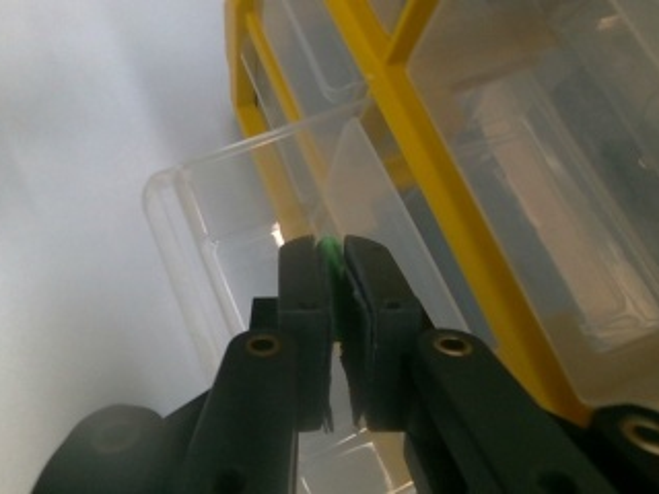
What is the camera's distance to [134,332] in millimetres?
306

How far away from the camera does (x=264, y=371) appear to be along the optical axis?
64 millimetres

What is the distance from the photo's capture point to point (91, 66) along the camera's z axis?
359mm

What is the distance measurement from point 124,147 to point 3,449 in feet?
0.753

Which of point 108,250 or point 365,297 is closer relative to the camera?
point 365,297

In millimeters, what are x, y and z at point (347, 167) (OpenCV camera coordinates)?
(7, -31, 178)

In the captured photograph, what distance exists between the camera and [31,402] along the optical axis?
28.2cm

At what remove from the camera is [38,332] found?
0.294m

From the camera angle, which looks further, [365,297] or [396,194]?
[396,194]

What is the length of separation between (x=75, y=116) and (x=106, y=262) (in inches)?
5.03

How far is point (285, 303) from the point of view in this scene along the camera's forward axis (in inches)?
3.14

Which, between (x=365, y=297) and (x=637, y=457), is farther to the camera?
(x=365, y=297)

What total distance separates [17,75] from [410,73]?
0.359 meters

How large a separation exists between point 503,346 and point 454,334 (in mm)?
60

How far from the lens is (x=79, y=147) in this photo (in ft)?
1.108

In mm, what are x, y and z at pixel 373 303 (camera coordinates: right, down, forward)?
(8, 10, 79)

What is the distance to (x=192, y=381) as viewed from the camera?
0.304 m

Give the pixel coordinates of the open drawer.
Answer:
[266, 237]
